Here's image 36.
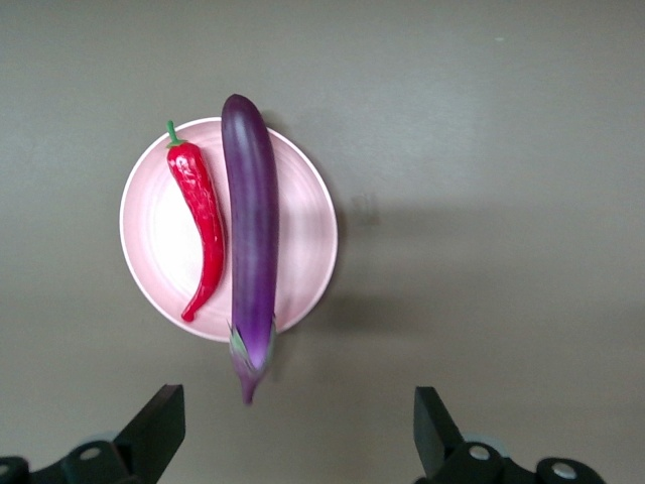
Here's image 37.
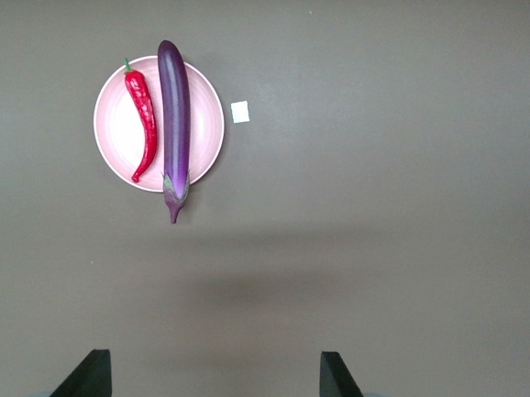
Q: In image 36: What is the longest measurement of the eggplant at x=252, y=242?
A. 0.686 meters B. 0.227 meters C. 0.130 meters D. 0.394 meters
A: B
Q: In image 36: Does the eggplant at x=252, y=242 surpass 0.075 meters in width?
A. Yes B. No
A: B
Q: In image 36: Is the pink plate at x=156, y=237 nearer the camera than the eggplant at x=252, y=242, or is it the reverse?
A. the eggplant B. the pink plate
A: A
